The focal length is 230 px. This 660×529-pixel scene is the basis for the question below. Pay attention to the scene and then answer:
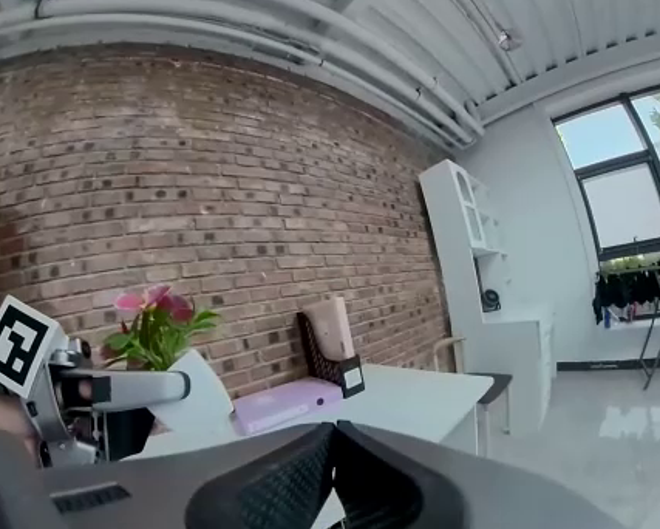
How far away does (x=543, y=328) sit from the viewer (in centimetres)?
110.9

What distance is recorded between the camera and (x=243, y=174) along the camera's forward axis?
0.99 m

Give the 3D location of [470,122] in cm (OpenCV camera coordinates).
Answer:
(131.0, -141.9, 193.9)

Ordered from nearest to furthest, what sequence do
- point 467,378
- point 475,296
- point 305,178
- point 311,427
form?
point 311,427
point 467,378
point 305,178
point 475,296

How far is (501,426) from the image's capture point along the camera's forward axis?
3.602 feet

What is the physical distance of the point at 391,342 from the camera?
4.044ft

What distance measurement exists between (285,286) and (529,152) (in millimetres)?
2685

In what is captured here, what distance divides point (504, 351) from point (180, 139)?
2073 mm

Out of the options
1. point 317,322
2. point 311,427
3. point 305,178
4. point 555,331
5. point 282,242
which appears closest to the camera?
point 311,427

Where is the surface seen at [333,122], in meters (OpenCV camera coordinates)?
(0.012, -0.898, 1.416)

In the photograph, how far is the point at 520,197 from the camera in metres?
1.96

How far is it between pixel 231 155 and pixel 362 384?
1.07 metres

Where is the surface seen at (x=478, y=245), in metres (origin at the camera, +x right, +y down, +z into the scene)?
(1.053, -0.171, 1.511)

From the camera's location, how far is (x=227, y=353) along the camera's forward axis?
0.76 m

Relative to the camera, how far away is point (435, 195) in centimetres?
163.9

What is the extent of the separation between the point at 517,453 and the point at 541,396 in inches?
15.43

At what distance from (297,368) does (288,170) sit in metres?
0.92

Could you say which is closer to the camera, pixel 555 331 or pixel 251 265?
pixel 251 265

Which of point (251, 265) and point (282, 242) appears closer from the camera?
point (251, 265)

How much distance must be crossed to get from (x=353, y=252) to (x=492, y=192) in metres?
1.99

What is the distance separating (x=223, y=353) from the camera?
75.3 centimetres

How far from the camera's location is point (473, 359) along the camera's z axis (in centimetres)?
137.1

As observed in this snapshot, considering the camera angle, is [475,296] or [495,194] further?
[495,194]
